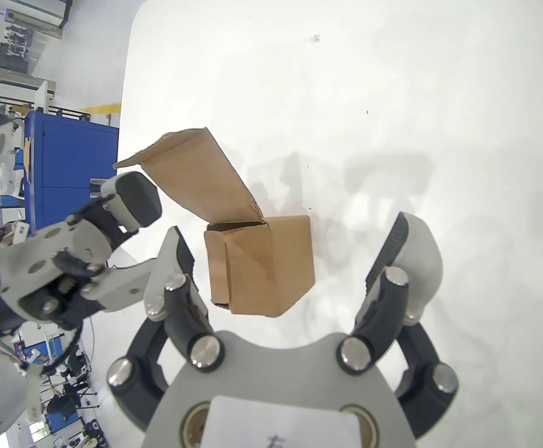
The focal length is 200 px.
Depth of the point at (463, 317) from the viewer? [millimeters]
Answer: 160
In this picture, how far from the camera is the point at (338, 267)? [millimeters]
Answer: 213
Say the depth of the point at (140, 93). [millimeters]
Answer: 426
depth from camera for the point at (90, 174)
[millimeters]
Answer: 897
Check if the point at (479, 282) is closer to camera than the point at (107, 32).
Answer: yes
